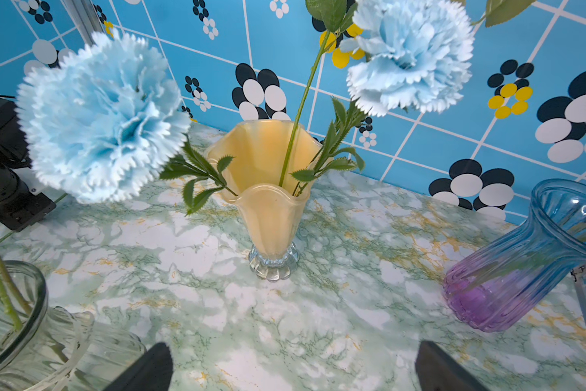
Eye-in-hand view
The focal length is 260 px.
Q: Tell me the sideways distance I'd have to cover to line up with the yellow vase at pixel [256, 141].
A: 0.045 meters to the left
Q: Work out whether, in its camera frame, the gripper shifts up or down to point straight at the yellow vase at pixel [256, 141].
A: up
Q: How far from the tips of my gripper is the thin green stem at pixel [287, 160]?
A: 0.293 meters
Q: How far ahead along the tool axis is the yellow vase at pixel [256, 141] from the TCP?
A: 0.290 meters
